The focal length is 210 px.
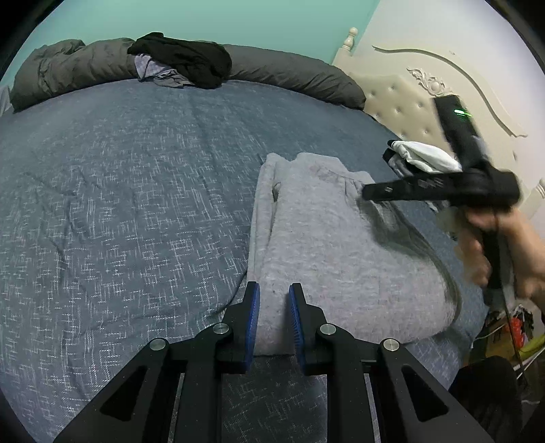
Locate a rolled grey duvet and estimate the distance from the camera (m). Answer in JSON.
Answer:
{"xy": [293, 73], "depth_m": 0.737}

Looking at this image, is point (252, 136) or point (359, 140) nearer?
point (252, 136)

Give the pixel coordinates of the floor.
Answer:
(480, 351)

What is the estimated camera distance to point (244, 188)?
0.269 metres

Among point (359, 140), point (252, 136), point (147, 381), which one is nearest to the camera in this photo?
point (147, 381)

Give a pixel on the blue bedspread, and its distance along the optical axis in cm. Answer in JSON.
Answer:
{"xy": [119, 204], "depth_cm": 18.4}

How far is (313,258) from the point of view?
0.174 m

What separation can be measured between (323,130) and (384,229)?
0.458 metres

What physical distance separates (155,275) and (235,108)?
477 millimetres

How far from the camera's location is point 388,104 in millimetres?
845

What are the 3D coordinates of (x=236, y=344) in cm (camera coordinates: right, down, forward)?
(-1.4, 4.5, 7.3)

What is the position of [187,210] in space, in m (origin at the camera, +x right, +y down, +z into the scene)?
(-0.094, -0.021, 0.215)

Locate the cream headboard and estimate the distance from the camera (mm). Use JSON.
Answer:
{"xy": [402, 99], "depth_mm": 767}

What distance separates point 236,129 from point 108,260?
13.33 inches

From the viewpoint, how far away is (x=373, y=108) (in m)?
0.938

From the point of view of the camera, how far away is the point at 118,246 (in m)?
0.157

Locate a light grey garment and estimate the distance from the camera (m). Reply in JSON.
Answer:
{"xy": [324, 245], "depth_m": 0.187}

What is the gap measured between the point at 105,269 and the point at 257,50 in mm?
997

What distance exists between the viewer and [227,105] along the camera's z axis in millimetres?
477

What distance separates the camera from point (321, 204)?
22.4 cm

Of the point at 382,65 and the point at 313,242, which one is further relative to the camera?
the point at 382,65

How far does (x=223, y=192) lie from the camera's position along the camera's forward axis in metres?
0.251
